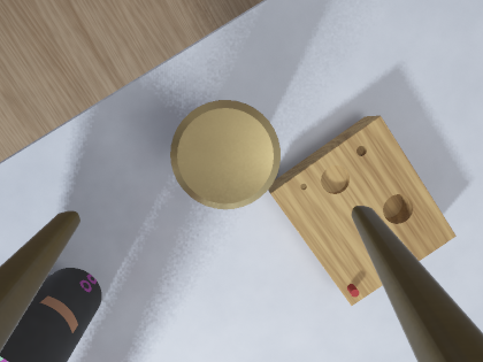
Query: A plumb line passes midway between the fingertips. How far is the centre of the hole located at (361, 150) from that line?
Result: 0.114 m
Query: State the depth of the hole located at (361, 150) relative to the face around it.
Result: 0.006 m
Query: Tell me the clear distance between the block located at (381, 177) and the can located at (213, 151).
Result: 0.028 m
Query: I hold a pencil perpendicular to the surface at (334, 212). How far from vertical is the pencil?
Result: 0°
